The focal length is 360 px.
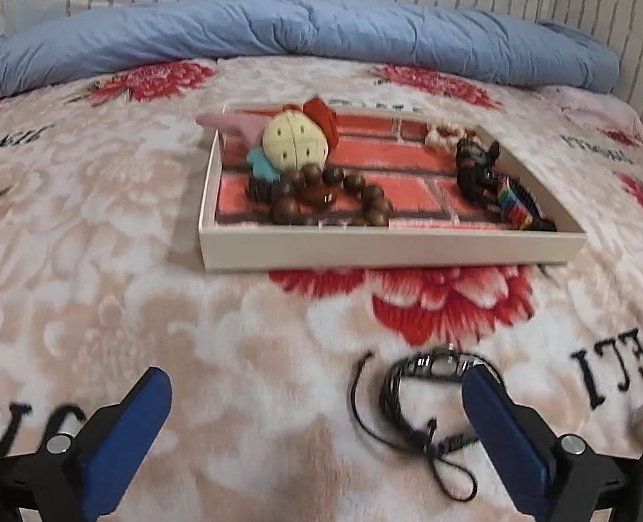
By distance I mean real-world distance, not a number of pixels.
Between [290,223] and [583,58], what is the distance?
1075mm

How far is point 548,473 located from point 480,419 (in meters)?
0.035

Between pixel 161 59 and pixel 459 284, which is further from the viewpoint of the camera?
pixel 161 59

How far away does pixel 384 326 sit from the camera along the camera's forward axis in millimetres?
214

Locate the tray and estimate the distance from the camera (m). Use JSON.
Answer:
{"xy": [390, 253], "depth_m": 0.236}

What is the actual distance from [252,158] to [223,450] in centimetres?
23.0

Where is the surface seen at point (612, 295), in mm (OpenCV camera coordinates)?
(281, 31, 257)

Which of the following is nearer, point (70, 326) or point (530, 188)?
point (70, 326)

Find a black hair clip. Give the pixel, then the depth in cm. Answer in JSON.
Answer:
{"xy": [477, 166], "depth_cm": 34.5}

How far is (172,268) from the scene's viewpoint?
0.752 feet

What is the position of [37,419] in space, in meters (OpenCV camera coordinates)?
(-0.158, 0.087, 0.136)

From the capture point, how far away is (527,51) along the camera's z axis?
727 mm

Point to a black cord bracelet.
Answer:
[422,400]

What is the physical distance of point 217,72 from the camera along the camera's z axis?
0.605 meters

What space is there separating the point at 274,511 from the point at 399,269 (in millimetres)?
179

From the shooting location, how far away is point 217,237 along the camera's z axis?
207mm

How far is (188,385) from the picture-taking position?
0.172m

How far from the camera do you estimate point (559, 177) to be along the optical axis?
41.3 cm

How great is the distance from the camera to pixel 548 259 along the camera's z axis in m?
0.272

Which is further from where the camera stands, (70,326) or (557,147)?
(557,147)

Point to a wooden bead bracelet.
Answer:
(333, 195)
